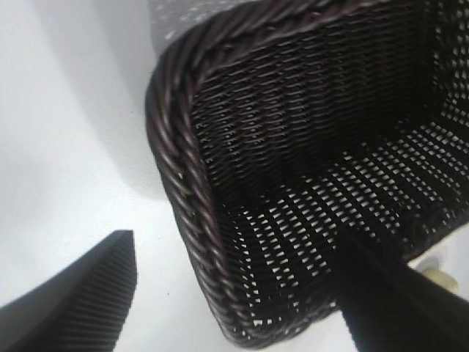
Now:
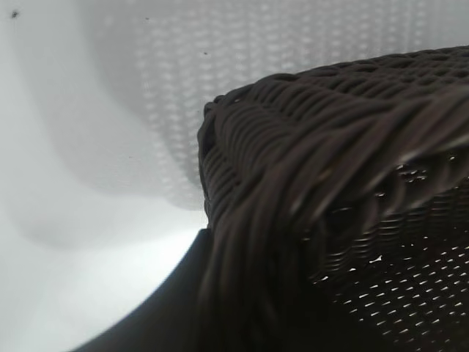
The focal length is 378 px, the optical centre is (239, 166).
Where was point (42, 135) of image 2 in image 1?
[64, 73]
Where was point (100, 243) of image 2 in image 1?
[81, 191]
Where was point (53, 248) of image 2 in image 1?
[36, 185]
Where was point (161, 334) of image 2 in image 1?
on the gripper
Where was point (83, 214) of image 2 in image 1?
[75, 158]
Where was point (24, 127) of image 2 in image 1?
[50, 60]
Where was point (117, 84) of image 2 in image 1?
[144, 46]
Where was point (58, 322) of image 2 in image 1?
[15, 264]
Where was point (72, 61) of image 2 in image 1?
[113, 15]
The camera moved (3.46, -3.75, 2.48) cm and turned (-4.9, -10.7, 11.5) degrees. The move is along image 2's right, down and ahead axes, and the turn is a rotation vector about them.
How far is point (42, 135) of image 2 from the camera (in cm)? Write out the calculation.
In image 1: (64, 73)
Lens distortion: small
Without the rotation = (64, 73) rotated by (4.9, 10.7, -11.5) degrees = (124, 74)
Parallax in x = 124 - 42 = 82 px
Pixels from centre = 124 - 239 = -115 px
Depth = (focal length * move right - pixels from centre * move ahead) / parallax = (378 * 3.46 - (-115) * 2.48) / 82 = (1307.88 - (-285.2)) / 82 = 1593.08 / 82 = 19.4 cm
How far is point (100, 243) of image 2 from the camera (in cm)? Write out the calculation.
In image 1: (81, 191)
Lens distortion: small
Without the rotation = (81, 191) rotated by (4.9, 10.7, -11.5) degrees = (163, 181)
Parallax in x = 163 - 100 = 63 px
Pixels from centre = 163 - 239 = -76 px
Depth = (focal length * move right - pixels from centre * move ahead) / parallax = (378 * 3.46 - (-76) * 2.48) / 63 = (1307.88 - (-188.48)) / 63 = 1496.36 / 63 = 23.8 cm
